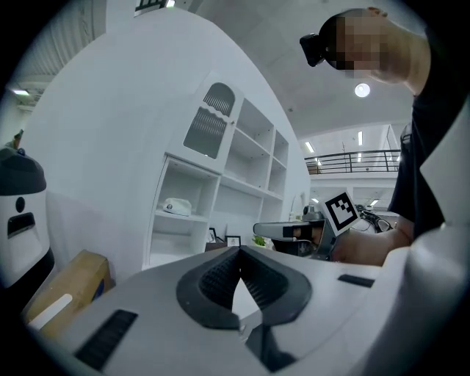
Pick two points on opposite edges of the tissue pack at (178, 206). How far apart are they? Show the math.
True span ~ 13.1 cm
Endpoints: (162, 204), (191, 208)
Span in the image = sqrt((191 - 162)**2 + (208 - 204)**2) = 29 px
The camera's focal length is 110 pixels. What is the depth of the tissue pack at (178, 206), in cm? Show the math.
Depth = focal length * true span / span in the image = 110 * 13.1 / 29 = 49.7 cm
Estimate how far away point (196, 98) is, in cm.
46.9
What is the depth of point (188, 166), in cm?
48.5
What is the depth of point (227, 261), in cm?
8.2
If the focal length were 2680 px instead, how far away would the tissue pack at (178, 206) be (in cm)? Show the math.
Depth = focal length * true span / span in the image = 2680 * 13.1 / 29 = 1210.6 cm
